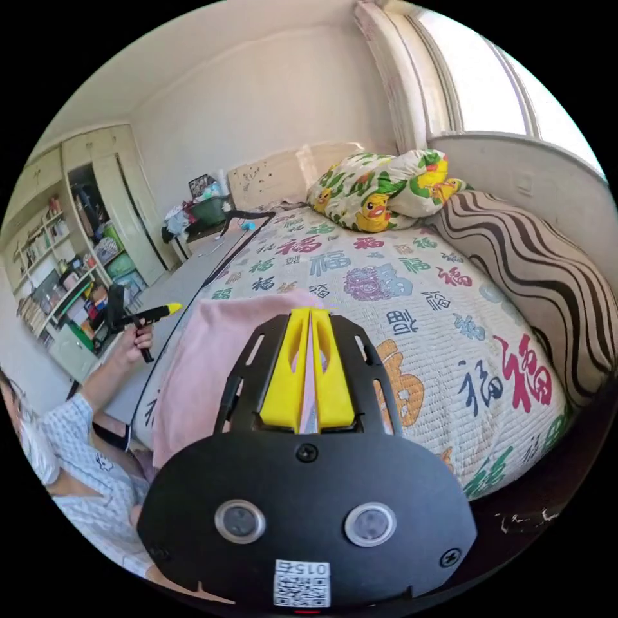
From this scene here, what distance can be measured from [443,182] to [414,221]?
27.8 cm

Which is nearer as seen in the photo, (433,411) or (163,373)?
(433,411)

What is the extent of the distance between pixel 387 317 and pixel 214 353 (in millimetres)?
433

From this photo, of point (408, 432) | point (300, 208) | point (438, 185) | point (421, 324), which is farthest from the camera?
point (300, 208)

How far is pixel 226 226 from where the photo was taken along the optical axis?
5.802ft

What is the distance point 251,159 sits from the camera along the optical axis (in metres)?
1.888

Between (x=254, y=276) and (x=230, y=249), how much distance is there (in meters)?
0.630

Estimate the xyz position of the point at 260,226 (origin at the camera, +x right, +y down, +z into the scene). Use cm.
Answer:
(-43.0, -79.9, 154.2)

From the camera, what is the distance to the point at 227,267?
0.953 meters

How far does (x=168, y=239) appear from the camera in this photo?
6.639ft

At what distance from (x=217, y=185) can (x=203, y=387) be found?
2.677m

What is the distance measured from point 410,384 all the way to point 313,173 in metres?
2.459

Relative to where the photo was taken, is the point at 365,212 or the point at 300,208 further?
the point at 300,208

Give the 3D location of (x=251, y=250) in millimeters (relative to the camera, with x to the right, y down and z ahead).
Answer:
(-347, -387, 1067)

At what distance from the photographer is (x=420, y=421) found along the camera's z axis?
0.775ft

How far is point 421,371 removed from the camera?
0.983ft

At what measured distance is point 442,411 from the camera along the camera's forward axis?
9.21 inches

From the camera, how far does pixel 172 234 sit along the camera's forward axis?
1.985 meters

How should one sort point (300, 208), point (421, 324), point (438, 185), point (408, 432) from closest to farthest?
point (408, 432)
point (421, 324)
point (438, 185)
point (300, 208)

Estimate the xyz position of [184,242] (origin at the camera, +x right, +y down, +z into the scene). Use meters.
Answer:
(-1.752, -1.004, 2.139)

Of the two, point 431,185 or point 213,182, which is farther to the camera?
point 213,182

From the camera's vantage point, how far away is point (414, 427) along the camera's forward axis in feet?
0.767

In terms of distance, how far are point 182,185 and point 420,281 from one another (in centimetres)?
341.9
